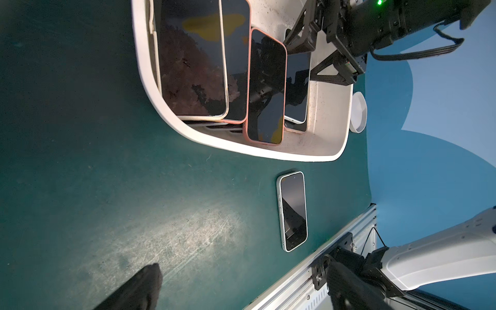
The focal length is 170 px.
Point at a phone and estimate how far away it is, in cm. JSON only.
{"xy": [290, 184], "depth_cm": 34.8}
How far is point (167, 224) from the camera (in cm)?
22.3
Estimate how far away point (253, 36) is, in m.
0.239
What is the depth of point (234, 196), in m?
0.279
